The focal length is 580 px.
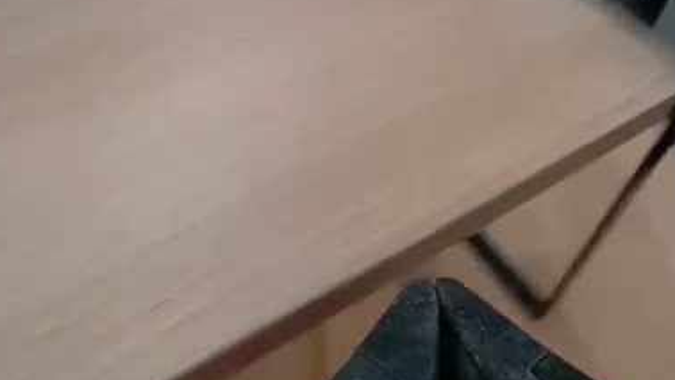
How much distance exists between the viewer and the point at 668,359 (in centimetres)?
24.8

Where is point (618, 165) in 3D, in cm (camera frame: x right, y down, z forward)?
(16.2, -1.4, 32.2)

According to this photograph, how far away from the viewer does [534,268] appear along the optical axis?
0.913 ft

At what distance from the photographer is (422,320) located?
85 millimetres

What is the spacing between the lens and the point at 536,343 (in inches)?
3.00

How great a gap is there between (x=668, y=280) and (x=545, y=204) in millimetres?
72

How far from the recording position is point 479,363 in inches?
2.79

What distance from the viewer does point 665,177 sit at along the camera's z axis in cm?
31.7

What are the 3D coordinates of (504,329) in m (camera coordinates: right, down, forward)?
(0.024, 0.020, 0.081)

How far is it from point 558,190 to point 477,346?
25.6 cm

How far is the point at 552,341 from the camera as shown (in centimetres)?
25.4

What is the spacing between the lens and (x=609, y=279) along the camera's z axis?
0.901 feet

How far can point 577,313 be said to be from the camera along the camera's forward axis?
26.3 cm

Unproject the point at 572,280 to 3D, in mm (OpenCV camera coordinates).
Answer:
(115, 44, 272)
